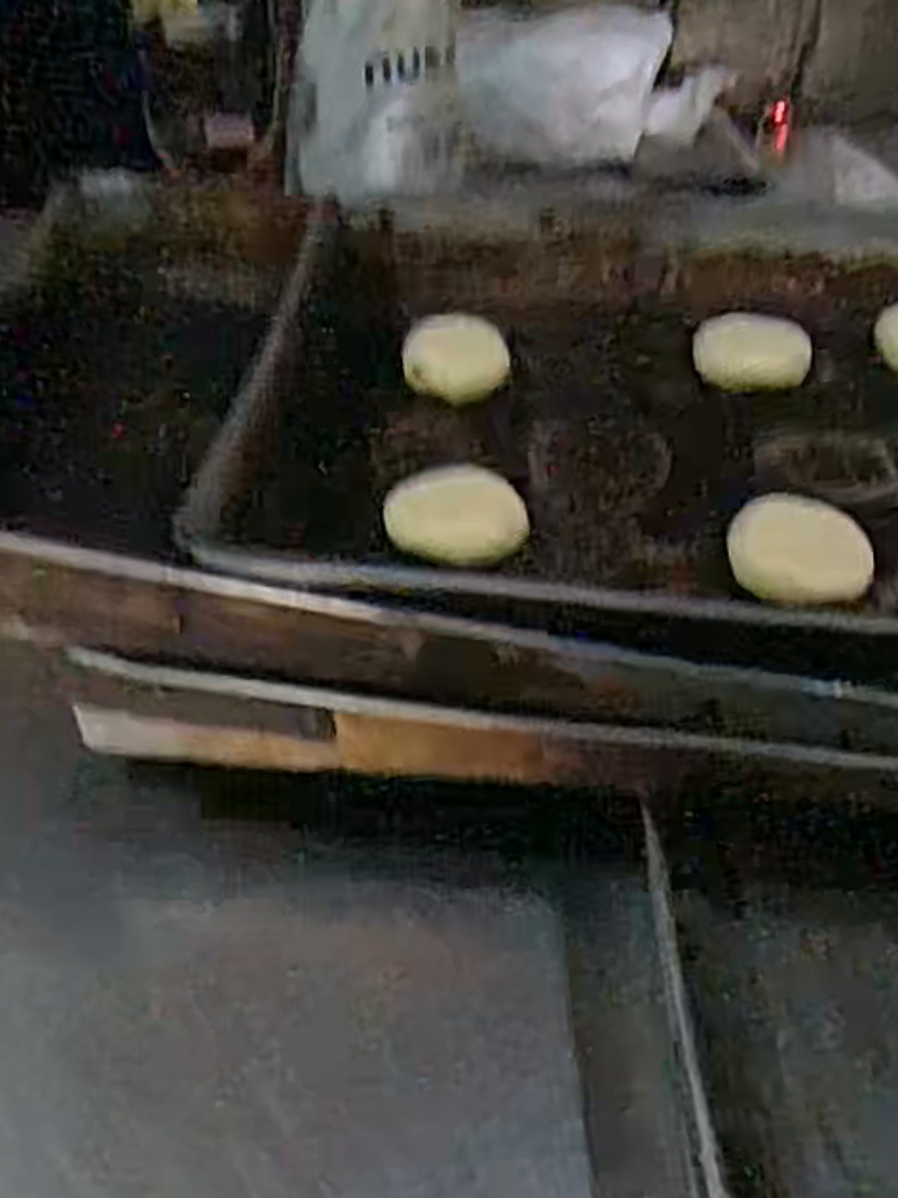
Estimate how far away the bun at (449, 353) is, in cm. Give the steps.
Edge pixels: (400, 359), (511, 359)
Physical size ≈ 6.7 cm
Apparent size = 511 - 400 = 111 px
Focal length ≈ 1160 px
Distance from the camera = focal length · physical size / apparent size = 1160 · 6.7 / 111 = 70.0 cm
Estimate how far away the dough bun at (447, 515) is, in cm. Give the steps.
Edge pixels: (382, 516), (529, 517)
Physical size ≈ 7.4 cm
Apparent size = √((529 - 382)² + (517 - 516)²) = 147 px
Distance from the camera = focal length · physical size / apparent size = 1160 · 7.4 / 147 = 58.4 cm
